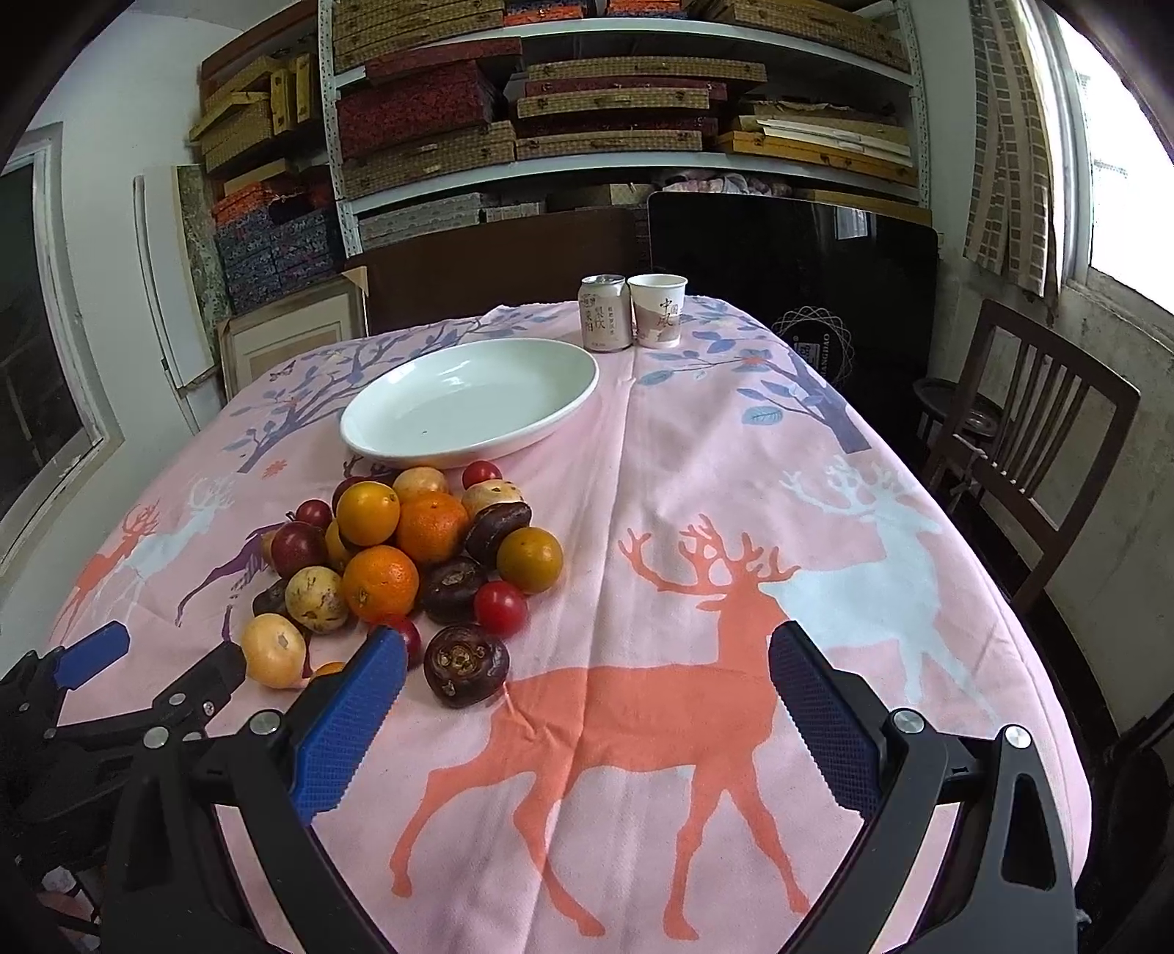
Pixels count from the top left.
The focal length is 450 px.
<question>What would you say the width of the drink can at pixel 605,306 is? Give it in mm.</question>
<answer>61</answer>
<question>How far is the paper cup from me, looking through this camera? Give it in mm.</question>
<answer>488</answer>
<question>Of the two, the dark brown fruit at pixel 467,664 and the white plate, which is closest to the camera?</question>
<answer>dark brown fruit</answer>
